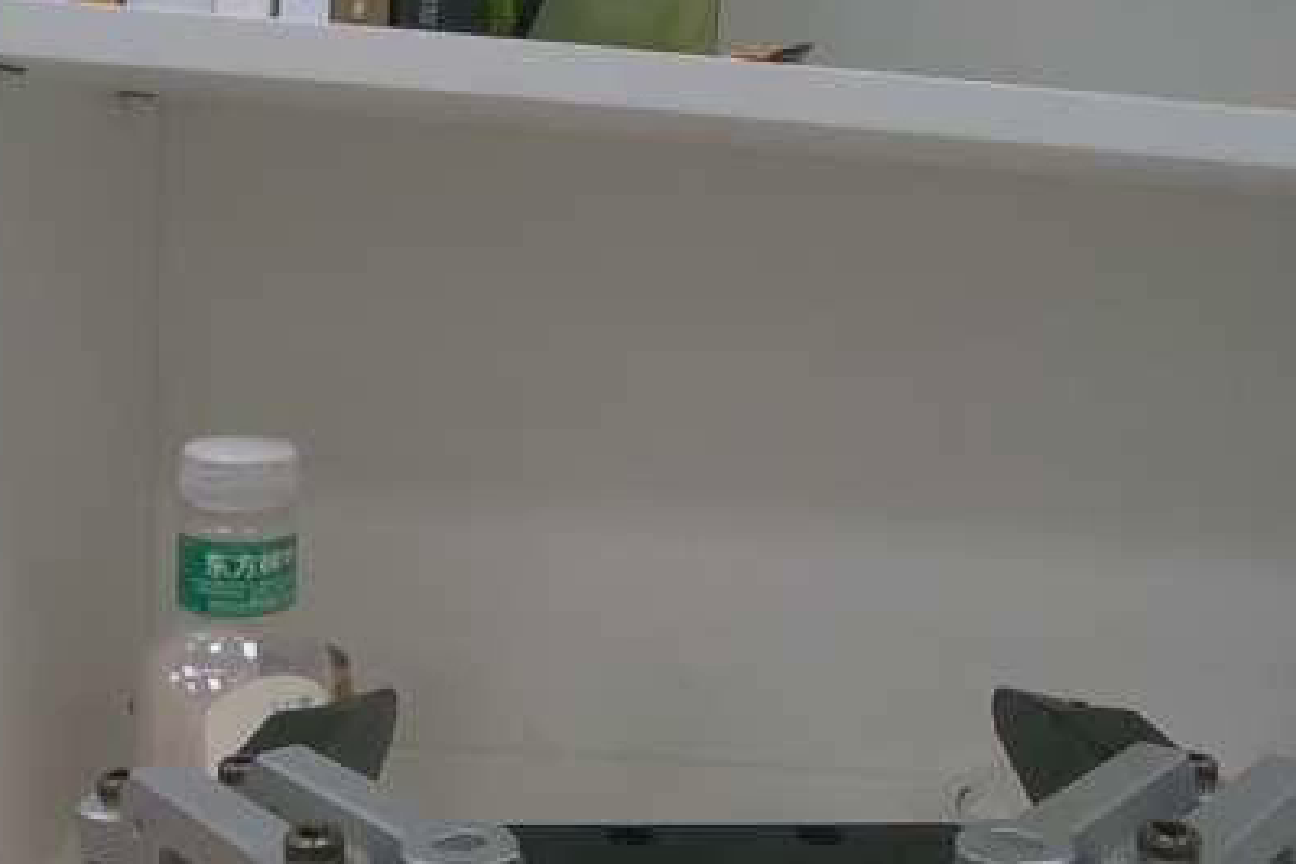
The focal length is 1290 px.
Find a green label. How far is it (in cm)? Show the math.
Pixel: (225, 579)
Edge pixels: (180, 576), (297, 576)
Span in the image = 297 - 180 = 117 px
Physical span: about 3.9 cm
Depth = focal length * physical span / span in the image = 1290 * 3.9 / 117 = 43.0 cm
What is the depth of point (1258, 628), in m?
0.69
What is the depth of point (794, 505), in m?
0.67
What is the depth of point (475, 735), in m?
0.69
